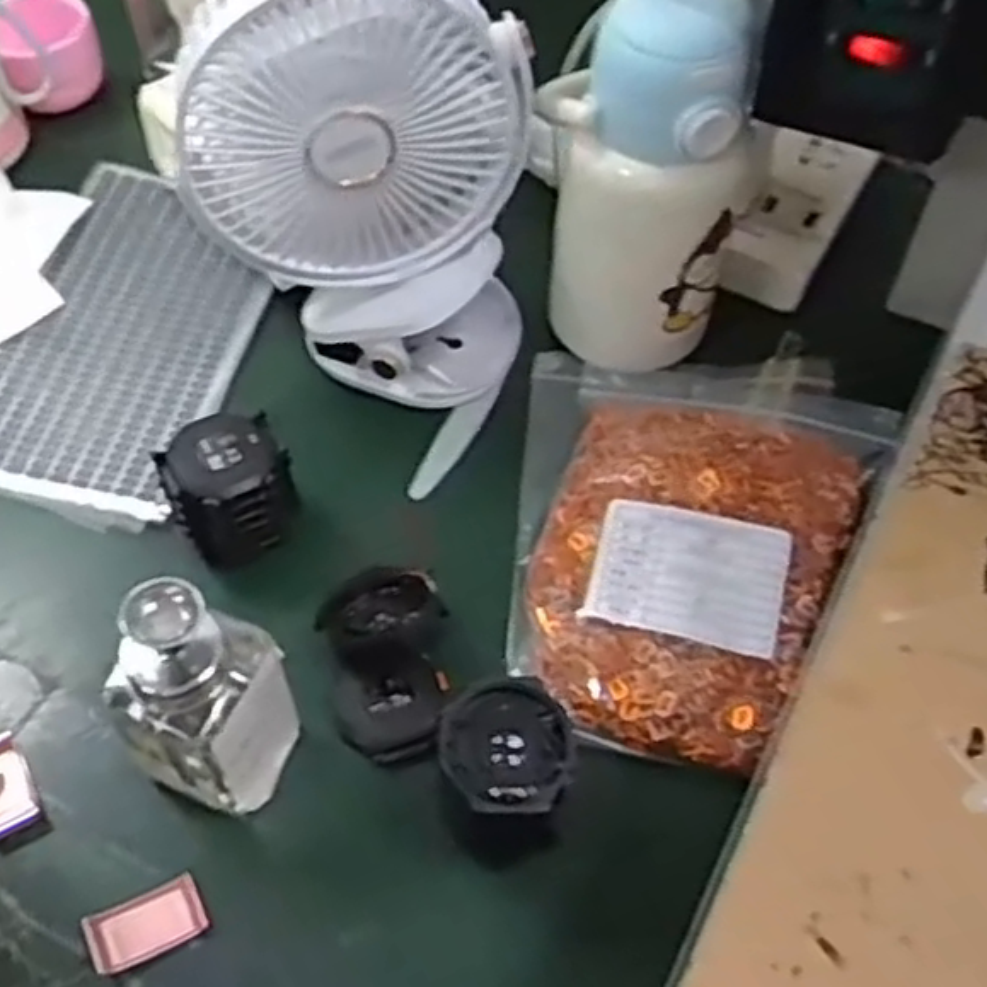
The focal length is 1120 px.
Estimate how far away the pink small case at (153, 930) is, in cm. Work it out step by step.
Opposite edges: (88, 952), (203, 900)
True span: about 4.9 cm
Span in pixels = sqrt((203 - 88)^2 + (952 - 900)^2) = 126 px
Depth = focal length * true span / span in pixels = 1120 * 4.9 / 126 = 43.6 cm
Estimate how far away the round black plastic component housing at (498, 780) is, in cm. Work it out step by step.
Opposite edges: (505, 677), (505, 860)
True span: about 6.9 cm
Span in pixels = 860 - 677 = 183 px
Depth = focal length * true span / span in pixels = 1120 * 6.9 / 183 = 42.2 cm
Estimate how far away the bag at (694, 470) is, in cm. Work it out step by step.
Opposite edges: (707, 366), (707, 767)
True span: about 18.0 cm
Span in pixels = 767 - 366 = 401 px
Depth = focal length * true span / span in pixels = 1120 * 18.0 / 401 = 50.3 cm
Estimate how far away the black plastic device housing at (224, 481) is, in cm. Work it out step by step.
Opposite edges: (191, 422), (269, 549)
True span: about 6.8 cm
Span in pixels = sqrt((269 - 191)^2 + (549 - 422)^2) = 149 px
Depth = focal length * true span / span in pixels = 1120 * 6.8 / 149 = 51.1 cm
